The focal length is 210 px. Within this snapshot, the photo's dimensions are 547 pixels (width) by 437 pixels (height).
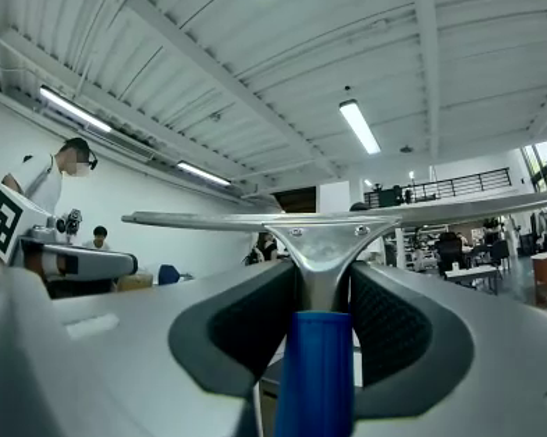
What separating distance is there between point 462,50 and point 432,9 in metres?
0.777

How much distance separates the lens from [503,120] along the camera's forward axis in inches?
66.46

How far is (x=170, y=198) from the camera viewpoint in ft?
16.115

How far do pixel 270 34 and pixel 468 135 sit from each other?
3.356 m

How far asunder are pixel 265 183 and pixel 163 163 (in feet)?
7.850

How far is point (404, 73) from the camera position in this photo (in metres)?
1.442

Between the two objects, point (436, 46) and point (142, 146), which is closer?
point (436, 46)

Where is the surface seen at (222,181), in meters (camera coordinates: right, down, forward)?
(-1.101, -0.746, 4.477)

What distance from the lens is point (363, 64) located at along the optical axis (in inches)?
57.62

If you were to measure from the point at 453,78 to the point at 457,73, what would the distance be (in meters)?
0.090

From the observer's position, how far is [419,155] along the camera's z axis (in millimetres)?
3035

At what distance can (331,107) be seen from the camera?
2.184m

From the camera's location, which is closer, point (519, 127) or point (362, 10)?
point (362, 10)

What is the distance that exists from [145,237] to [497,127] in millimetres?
6991

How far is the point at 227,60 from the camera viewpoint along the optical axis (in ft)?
5.483

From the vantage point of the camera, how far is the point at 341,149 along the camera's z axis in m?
3.223

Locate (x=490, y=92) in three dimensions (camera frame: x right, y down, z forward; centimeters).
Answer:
(252.0, -134.9, 131.3)

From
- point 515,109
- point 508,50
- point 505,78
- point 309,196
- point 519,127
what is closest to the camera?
point 508,50

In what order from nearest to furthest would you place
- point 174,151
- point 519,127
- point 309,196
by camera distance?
point 519,127
point 174,151
point 309,196

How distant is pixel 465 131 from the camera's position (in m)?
2.168

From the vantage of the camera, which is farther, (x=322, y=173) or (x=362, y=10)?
(x=322, y=173)

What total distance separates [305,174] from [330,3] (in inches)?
139.44

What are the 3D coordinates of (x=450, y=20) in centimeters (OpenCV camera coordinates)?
(131.8, -148.6, 76.0)
